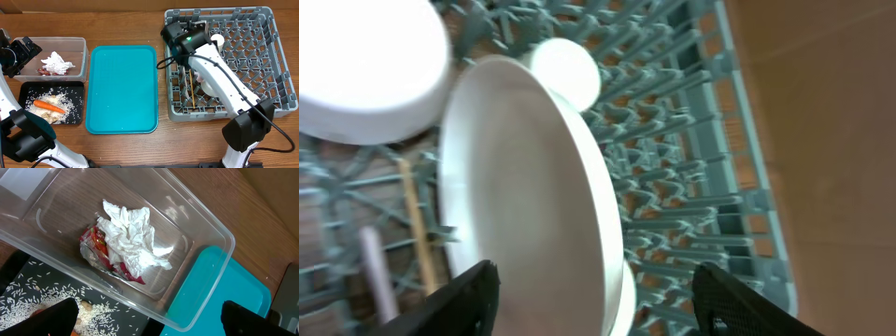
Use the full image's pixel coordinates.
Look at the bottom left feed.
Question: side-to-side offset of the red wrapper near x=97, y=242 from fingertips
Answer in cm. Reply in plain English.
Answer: The side offset from the fingertips to the red wrapper near x=97, y=242 works out to 8.6cm left.

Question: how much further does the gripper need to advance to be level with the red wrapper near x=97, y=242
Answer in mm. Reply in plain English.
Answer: The fingertips would draw level with the red wrapper near x=97, y=242 after a forward move of 163mm.

